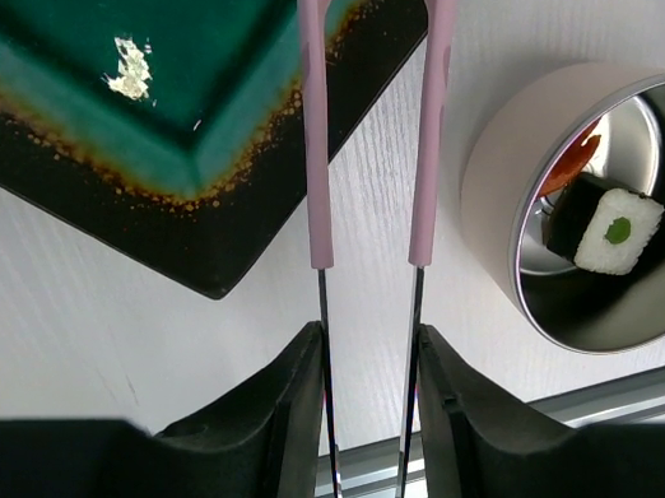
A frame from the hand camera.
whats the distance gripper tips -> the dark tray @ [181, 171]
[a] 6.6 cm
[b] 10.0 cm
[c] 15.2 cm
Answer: b
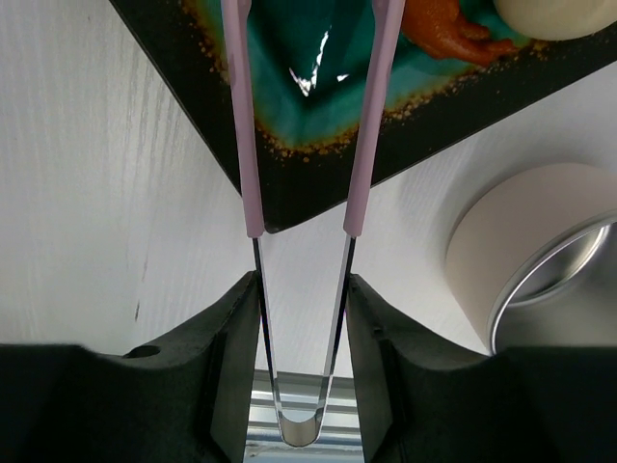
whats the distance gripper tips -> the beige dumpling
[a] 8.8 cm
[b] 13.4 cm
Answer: b
